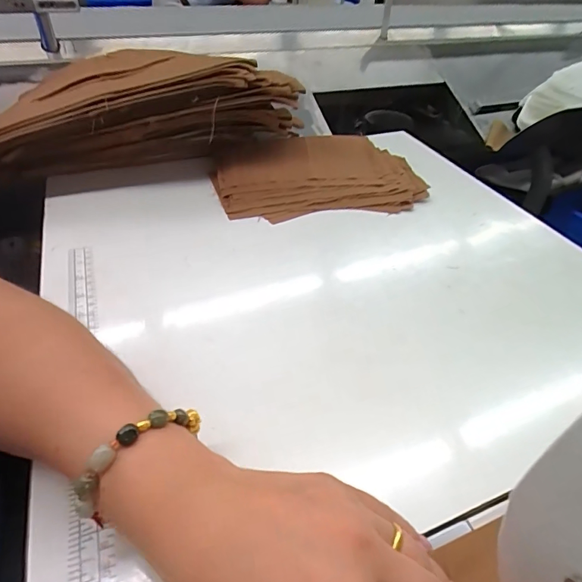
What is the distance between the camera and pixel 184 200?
487 mm

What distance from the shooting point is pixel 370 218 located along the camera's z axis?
1.585 feet

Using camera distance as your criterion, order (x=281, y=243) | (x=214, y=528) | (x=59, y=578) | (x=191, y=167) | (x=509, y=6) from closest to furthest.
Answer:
(x=214, y=528) → (x=59, y=578) → (x=281, y=243) → (x=191, y=167) → (x=509, y=6)

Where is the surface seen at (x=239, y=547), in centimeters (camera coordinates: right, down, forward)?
(-2.2, 10.9, 17.6)

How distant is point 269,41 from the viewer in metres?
0.911

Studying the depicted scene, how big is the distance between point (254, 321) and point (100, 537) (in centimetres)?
29.6

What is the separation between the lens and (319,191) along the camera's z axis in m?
0.498

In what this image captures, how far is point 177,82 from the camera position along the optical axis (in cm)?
47.1

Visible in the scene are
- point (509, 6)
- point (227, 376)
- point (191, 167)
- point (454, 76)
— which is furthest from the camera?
point (509, 6)

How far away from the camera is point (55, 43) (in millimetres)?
753

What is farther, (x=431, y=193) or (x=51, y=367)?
(x=431, y=193)

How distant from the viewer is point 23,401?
0.226 metres

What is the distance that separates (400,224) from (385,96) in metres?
0.598

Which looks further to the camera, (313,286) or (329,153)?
(329,153)

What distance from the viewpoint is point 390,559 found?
0.174 meters

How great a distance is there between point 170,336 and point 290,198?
0.217 m

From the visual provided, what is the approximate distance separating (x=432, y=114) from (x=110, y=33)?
201.8 cm

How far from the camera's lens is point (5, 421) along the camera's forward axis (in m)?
0.230

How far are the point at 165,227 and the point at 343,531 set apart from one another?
37.5cm

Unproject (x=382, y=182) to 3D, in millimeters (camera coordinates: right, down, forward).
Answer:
(114, -134, 514)

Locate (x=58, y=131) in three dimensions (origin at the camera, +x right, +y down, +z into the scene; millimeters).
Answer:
(-250, -172, 445)

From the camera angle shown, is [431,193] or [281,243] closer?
[281,243]

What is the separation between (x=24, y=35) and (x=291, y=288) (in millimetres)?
707
